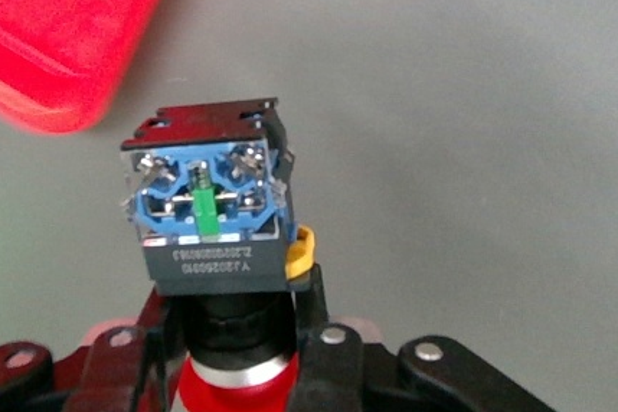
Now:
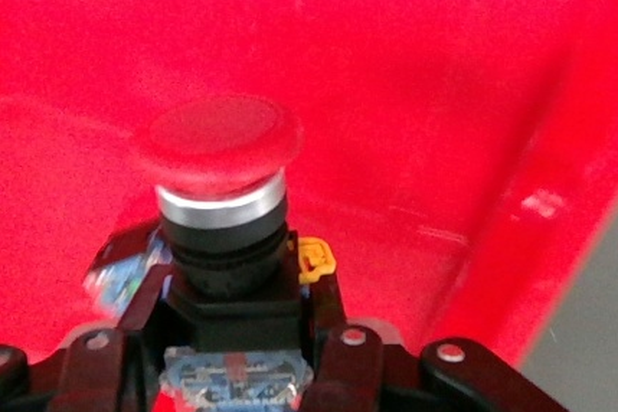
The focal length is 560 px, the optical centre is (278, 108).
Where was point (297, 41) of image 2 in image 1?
out of view
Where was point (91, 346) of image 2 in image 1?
on the gripper
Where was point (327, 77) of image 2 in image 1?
out of view
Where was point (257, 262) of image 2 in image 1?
moved
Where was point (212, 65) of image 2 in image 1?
out of view
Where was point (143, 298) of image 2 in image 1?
on the gripper
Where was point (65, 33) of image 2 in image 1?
out of view
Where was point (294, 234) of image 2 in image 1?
moved
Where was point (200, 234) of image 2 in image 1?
moved
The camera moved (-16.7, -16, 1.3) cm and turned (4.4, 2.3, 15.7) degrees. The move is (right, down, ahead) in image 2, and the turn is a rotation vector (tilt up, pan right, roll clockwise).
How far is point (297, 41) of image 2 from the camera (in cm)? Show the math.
Match in image 1: out of view, so can't triangulate
Depth by eye ≈ 20.7 cm
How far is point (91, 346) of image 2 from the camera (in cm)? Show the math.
Match in image 1: it moves with the camera, so can't triangulate
Depth by eye ≈ 11.6 cm
